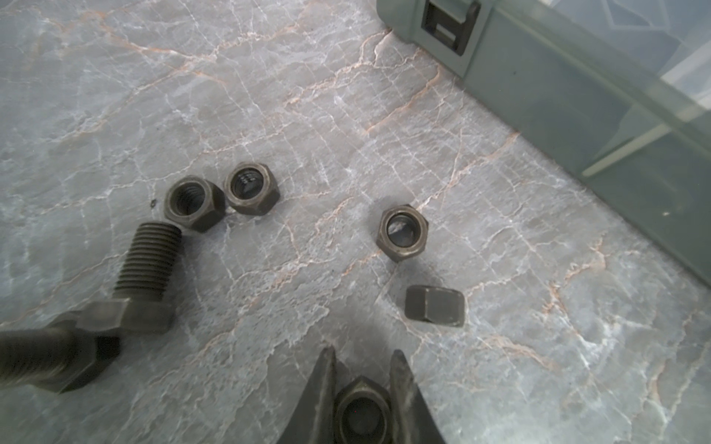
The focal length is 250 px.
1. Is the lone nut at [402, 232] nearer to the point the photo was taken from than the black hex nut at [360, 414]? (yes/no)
no
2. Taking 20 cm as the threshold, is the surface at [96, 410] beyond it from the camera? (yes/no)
no
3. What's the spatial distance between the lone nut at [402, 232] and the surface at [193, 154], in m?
0.113 m
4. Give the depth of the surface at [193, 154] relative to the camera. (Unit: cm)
12.7 cm
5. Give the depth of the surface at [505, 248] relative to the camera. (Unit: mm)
116 mm
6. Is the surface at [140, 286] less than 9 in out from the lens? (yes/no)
yes
